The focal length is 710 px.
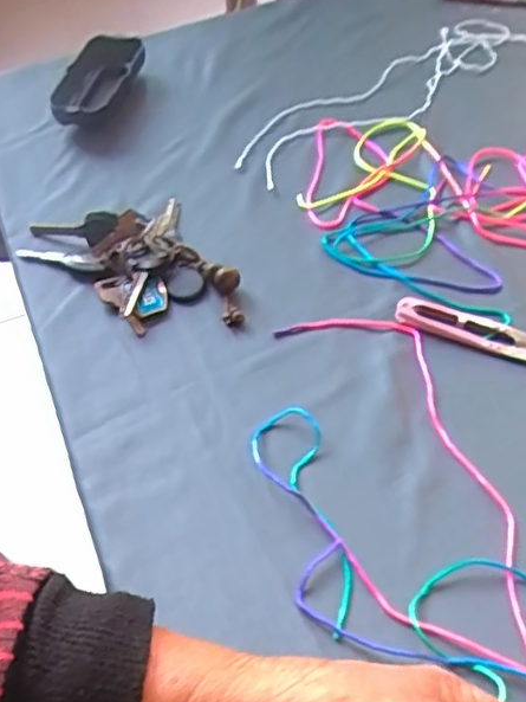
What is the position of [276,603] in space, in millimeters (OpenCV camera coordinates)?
(7, 128, 354)

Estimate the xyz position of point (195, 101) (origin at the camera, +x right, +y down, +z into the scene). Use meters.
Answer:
(-0.061, -0.222, 0.668)

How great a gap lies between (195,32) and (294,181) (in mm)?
285

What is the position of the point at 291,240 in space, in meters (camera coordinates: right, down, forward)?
(0.020, -0.078, 0.528)

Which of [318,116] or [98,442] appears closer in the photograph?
[98,442]

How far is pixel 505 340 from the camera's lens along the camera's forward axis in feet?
1.495

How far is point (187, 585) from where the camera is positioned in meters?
0.363

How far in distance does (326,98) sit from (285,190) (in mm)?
129

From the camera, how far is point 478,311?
1.539 feet

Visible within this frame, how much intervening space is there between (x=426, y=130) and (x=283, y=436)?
0.311 m

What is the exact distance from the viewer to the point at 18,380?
1.181m

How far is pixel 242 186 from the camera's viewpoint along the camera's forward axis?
577mm

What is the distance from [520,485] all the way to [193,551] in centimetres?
18.1

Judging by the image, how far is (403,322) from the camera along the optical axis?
466 mm

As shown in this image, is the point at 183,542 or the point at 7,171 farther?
the point at 7,171

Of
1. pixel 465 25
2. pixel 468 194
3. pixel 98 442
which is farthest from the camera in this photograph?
pixel 465 25

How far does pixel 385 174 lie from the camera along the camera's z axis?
22.57 inches

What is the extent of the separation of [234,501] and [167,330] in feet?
0.456

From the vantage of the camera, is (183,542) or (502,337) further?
(502,337)

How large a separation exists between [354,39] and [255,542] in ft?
1.726

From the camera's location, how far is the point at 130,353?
47.2 cm

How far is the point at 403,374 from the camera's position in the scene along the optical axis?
0.440 metres

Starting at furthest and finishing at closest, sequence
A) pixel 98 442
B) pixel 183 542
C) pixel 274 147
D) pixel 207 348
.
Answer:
1. pixel 274 147
2. pixel 207 348
3. pixel 98 442
4. pixel 183 542
